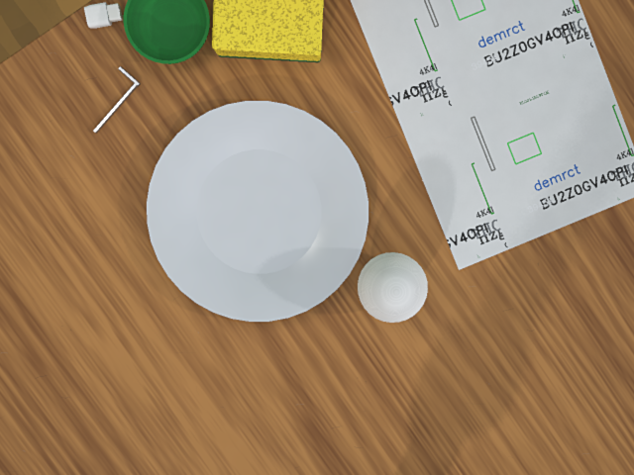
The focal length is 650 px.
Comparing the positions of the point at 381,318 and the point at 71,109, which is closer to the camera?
the point at 381,318

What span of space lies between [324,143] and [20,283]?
330mm

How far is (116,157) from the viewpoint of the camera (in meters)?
0.651

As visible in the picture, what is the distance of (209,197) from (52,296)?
18.5cm

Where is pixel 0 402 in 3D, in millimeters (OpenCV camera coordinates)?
(-315, 164, 666)

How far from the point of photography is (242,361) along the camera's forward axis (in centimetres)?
66.2

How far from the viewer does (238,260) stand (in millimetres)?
652

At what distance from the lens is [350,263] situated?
0.641 meters

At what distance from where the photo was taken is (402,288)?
59.0 centimetres

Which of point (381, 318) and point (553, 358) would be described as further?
point (553, 358)

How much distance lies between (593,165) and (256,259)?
35.1cm

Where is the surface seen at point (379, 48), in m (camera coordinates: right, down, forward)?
(0.062, -0.186, 0.643)

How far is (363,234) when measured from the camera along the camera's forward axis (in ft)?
2.096

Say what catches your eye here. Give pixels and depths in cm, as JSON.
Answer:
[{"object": "hex key", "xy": [121, 100], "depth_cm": 64.4}, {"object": "ball", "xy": [392, 287], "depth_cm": 59.0}, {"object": "plug", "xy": [102, 14], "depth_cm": 63.3}, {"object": "bowl", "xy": [166, 28], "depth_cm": 64.0}]

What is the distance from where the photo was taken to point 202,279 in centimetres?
64.6

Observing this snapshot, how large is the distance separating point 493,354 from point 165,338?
0.331 meters

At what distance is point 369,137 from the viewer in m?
0.648
